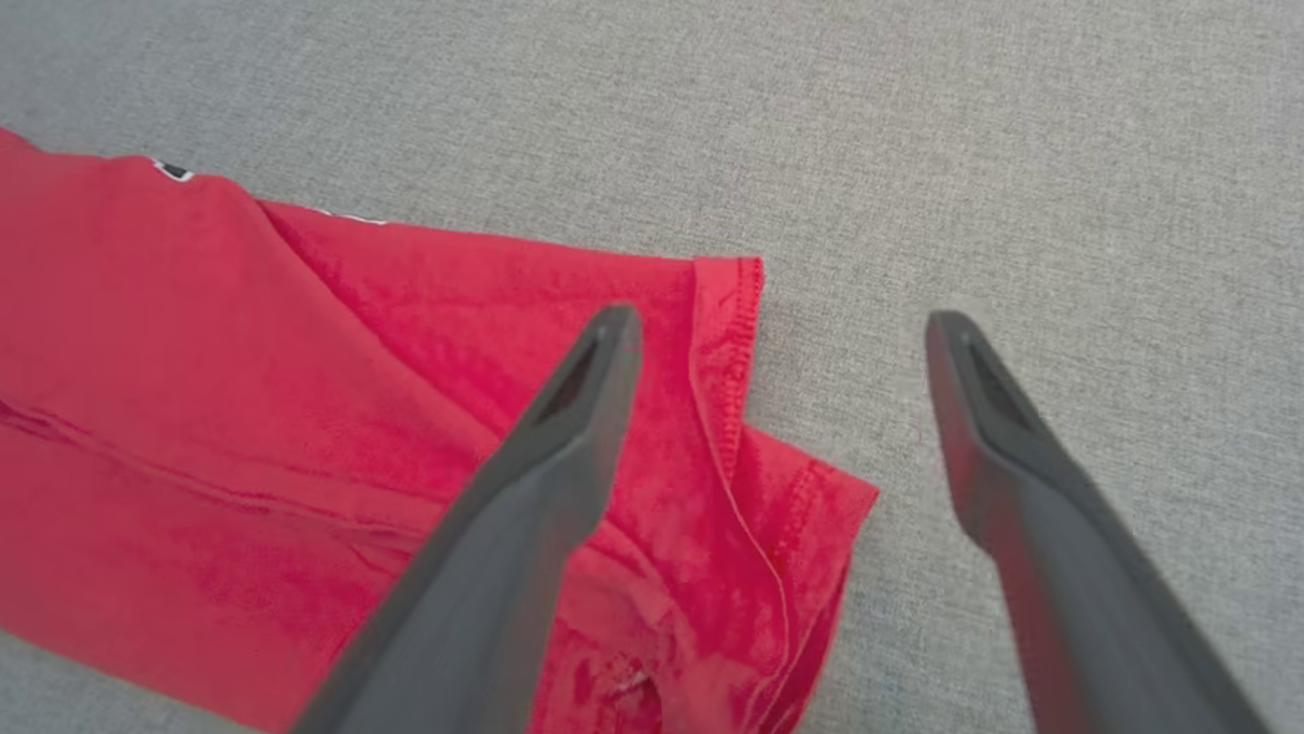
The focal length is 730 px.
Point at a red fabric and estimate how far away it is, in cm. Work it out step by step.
Location: (248, 369)
Opposite edges: (250, 723), (363, 222)
Apparent span = √((363 - 250)² + (723 - 222)²) = 514 px
Actual span ≈ 14.2 cm
Depth = focal length × actual span / apparent span = 730 × 14.2 / 514 = 20.2 cm
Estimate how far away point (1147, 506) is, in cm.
18.9
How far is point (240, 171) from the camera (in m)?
0.256
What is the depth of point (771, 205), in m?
0.235
